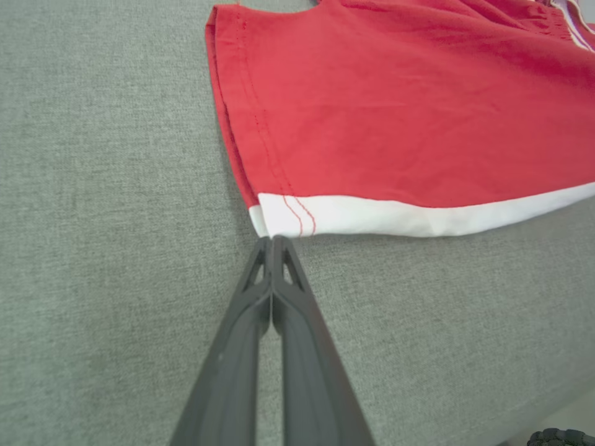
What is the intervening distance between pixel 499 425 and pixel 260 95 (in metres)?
0.193

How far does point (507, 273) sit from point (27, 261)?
0.217 m

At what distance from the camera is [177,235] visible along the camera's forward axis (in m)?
0.117

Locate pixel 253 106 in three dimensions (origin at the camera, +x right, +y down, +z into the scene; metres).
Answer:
(-0.022, -0.059, 0.150)

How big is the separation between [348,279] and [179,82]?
126mm

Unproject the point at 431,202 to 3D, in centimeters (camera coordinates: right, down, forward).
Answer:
(6.7, -1.1, 16.1)

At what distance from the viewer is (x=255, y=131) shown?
142 mm

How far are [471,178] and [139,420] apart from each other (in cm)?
19.1

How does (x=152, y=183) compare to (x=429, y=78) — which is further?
(x=429, y=78)

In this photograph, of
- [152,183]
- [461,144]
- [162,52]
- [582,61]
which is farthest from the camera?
[582,61]

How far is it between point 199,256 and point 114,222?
0.035 m

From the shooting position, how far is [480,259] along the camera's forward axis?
0.163 meters

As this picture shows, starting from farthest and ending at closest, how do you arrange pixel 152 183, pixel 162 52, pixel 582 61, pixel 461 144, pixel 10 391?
pixel 582 61 → pixel 461 144 → pixel 162 52 → pixel 152 183 → pixel 10 391

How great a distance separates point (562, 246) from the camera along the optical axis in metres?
0.187

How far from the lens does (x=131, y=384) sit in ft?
0.316

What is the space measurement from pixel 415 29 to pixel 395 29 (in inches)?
0.56

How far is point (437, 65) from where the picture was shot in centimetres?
20.1

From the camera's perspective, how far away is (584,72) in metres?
0.223

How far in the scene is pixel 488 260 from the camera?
165 millimetres

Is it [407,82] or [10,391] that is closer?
[10,391]

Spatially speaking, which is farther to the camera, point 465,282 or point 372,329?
point 465,282

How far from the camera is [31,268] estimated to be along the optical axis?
97mm

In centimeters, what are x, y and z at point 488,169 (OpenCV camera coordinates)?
(10.8, -3.1, 18.2)
